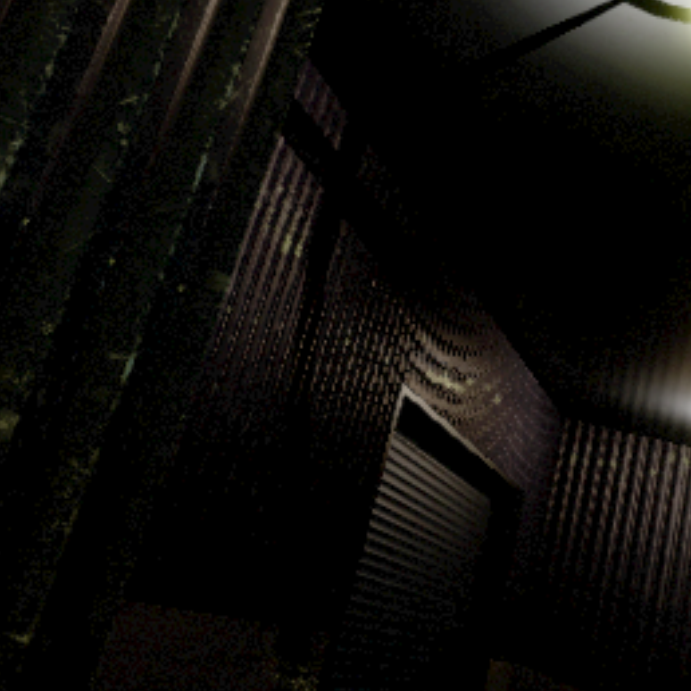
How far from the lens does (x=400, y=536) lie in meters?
9.26

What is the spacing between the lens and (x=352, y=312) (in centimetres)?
664

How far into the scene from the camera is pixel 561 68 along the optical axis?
4.86 metres

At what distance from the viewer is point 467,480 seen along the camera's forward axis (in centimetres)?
1109

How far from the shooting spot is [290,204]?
18.1 feet

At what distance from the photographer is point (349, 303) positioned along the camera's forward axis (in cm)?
657

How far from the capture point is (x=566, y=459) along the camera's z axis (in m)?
13.6
